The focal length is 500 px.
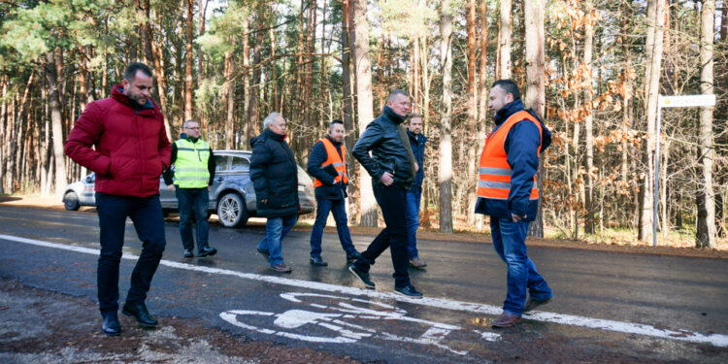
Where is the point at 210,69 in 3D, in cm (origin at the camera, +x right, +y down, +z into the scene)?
(-1183, -866, 3819)

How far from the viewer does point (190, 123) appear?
7301 millimetres

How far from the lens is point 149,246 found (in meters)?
4.01

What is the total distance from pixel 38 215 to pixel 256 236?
7.47 meters

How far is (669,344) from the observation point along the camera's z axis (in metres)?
3.51

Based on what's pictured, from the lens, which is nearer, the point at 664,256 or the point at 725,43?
the point at 664,256

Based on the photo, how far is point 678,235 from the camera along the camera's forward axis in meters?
20.7

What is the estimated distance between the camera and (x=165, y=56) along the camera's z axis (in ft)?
111

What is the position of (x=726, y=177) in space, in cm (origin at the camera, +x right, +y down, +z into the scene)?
(1181, -16, 1619)

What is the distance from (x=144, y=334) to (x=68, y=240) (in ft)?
19.5

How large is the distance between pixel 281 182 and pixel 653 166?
13496 millimetres

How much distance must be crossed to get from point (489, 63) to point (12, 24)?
24297mm

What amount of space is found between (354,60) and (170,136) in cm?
1137

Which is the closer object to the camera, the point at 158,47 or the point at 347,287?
the point at 347,287

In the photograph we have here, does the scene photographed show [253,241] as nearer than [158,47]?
Yes

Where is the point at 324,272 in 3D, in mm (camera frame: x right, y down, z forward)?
(-484, 1111, 6113)

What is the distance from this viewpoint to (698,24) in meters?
14.9

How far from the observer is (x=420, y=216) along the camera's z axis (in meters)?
24.2

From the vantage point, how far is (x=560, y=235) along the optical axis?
1414 cm

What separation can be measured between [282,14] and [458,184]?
552 inches

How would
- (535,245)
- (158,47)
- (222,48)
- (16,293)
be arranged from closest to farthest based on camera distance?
(16,293) → (535,245) → (222,48) → (158,47)

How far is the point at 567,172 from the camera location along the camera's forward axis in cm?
1800

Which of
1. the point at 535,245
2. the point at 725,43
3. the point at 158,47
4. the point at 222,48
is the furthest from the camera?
the point at 158,47
